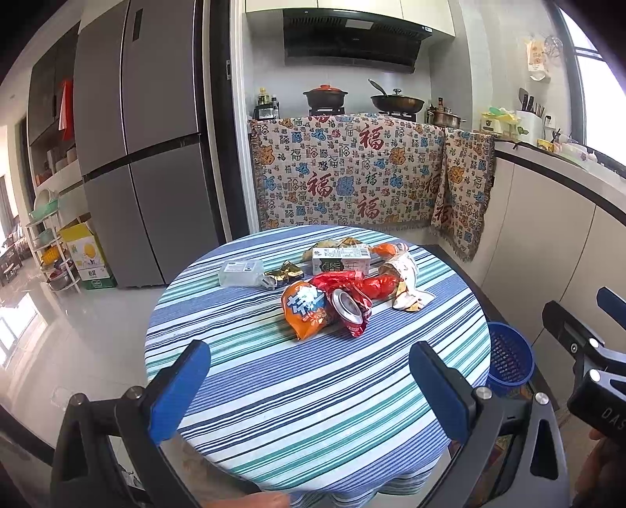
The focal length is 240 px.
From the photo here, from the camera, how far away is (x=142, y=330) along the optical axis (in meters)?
1.024

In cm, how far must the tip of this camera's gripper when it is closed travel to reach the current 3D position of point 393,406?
21.0

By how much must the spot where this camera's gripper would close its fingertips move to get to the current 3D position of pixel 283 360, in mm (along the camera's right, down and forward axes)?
(-34, 94, 191)

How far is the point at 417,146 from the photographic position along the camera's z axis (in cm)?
97.9

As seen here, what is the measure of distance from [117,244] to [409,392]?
5.043ft

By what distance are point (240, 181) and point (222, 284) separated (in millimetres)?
658

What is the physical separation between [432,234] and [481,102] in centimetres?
94.6

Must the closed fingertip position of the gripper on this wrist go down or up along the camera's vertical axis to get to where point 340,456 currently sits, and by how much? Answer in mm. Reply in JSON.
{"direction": "down", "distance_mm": 171}

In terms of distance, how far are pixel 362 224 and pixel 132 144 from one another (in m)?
1.253

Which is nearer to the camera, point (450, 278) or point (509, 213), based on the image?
point (450, 278)

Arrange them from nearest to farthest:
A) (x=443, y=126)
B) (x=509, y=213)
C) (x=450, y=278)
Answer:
(x=450, y=278) < (x=509, y=213) < (x=443, y=126)

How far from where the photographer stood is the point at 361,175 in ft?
3.479

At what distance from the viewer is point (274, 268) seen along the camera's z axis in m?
0.539

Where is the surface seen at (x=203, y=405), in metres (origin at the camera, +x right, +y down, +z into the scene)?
(-0.136, 0.177, 0.255)

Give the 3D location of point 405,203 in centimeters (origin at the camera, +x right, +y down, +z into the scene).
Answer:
(51.3, -34.9, 115.2)

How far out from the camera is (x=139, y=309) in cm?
115.4

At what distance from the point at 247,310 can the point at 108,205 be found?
1216 millimetres

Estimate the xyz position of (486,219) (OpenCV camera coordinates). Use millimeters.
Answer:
(821, -231, 867)

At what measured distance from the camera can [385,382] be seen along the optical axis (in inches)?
11.07

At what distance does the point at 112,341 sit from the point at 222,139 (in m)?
1.174

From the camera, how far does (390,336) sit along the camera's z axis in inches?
13.79

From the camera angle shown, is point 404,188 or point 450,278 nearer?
point 450,278

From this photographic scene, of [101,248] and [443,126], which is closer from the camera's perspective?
[443,126]

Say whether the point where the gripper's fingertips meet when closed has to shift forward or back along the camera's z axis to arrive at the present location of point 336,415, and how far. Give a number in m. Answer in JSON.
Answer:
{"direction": "forward", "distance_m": 0.118}

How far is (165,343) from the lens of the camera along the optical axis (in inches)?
13.55

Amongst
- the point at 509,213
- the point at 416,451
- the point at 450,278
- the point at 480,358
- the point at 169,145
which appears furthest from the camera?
the point at 169,145

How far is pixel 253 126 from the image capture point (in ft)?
2.931
